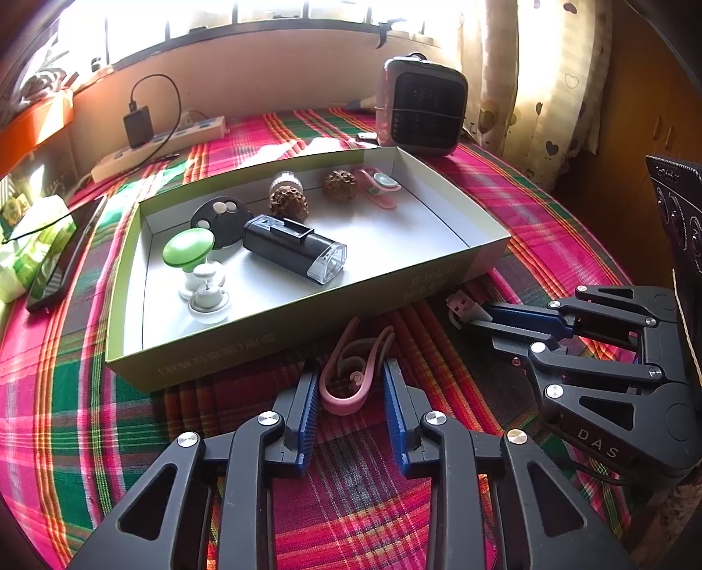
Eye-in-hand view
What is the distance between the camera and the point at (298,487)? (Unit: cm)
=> 9 cm
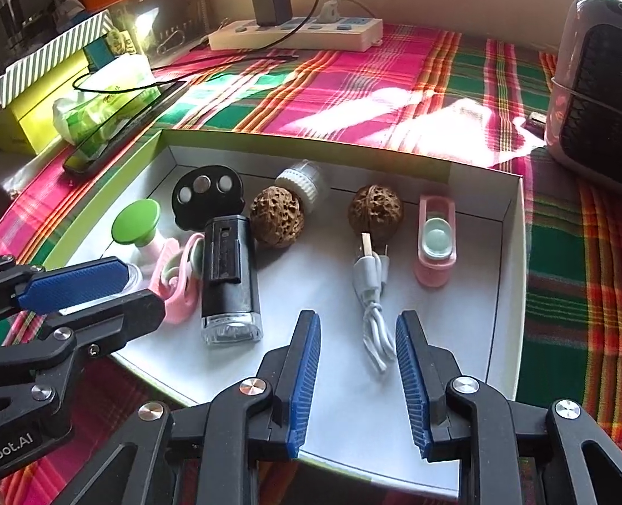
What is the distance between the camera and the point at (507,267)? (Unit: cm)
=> 14 cm
